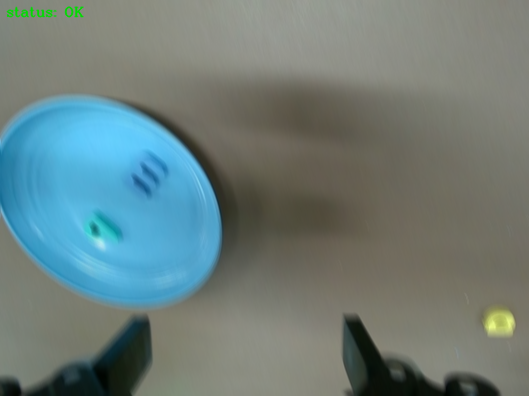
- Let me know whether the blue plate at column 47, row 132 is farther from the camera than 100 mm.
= yes
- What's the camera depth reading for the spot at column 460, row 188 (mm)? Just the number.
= 264
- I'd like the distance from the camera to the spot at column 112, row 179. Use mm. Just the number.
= 287
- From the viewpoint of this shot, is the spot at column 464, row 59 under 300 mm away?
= yes
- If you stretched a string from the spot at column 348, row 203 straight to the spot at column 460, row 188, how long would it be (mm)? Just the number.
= 91
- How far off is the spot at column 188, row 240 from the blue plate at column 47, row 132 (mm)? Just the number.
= 147
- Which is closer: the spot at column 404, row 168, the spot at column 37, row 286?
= spot at column 404, row 168
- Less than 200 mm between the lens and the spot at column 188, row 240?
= no
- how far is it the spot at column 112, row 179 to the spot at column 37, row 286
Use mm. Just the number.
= 178
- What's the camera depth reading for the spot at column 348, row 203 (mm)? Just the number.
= 279
